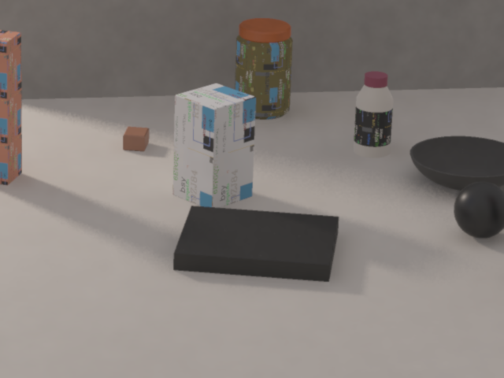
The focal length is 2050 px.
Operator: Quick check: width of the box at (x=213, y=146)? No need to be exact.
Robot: My estimate is 10 centimetres.
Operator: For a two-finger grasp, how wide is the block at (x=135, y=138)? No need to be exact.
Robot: My estimate is 3 centimetres.
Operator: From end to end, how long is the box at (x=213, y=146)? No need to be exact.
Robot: Probably 15 centimetres.
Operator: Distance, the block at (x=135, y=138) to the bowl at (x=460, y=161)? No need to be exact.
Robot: 42 centimetres
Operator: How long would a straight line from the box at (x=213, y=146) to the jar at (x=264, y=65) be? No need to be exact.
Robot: The distance is about 33 centimetres.
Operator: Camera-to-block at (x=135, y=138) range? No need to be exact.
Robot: 264 centimetres from the camera.
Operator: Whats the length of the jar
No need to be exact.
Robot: Estimated 14 centimetres.
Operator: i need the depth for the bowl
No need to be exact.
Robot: Somewhere near 263 centimetres.
